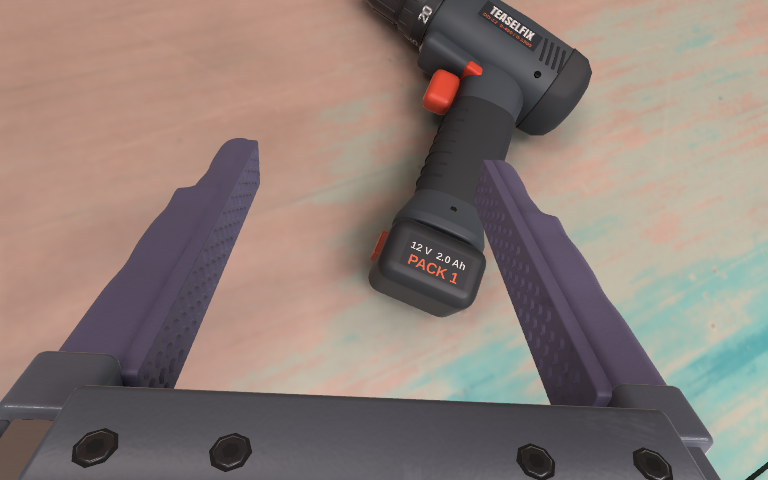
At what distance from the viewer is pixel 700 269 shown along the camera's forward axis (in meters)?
0.354

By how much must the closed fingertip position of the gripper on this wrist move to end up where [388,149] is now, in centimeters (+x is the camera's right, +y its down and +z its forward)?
(0.8, -3.6, 14.6)

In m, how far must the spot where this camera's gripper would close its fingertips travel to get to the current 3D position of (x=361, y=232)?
0.130

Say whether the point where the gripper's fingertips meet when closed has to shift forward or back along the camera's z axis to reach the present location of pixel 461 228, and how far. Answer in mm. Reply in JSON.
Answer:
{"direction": "forward", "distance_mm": 89}

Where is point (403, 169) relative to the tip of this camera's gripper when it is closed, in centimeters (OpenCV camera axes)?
(1.8, -2.3, 14.5)

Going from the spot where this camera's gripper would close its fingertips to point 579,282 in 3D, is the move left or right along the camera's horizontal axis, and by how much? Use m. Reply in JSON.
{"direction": "right", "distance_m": 0.050}

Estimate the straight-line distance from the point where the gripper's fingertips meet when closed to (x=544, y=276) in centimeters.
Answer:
7.8

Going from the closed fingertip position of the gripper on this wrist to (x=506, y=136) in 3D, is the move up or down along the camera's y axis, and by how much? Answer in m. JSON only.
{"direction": "up", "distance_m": 0.039}

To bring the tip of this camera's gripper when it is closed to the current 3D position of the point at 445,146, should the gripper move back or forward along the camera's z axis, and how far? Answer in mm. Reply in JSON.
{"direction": "forward", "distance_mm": 110}

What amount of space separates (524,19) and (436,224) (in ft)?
0.498

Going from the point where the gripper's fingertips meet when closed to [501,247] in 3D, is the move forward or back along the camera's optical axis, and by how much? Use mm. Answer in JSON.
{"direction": "back", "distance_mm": 29}

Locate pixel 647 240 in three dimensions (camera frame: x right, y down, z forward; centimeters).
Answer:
(19.5, 0.0, 34.8)

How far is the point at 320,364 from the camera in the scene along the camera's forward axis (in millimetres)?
270

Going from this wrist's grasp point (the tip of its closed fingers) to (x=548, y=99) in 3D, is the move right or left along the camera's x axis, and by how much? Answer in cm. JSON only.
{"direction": "right", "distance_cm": 10.7}

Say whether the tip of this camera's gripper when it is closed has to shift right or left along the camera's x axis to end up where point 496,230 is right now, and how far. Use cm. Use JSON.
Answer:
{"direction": "right", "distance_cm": 3.9}

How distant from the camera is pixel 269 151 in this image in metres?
0.292

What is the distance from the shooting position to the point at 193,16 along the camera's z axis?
0.984ft

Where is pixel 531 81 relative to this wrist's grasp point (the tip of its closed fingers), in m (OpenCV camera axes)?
(0.096, -0.074, 0.125)

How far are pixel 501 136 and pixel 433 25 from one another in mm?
86

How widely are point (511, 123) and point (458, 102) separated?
35mm
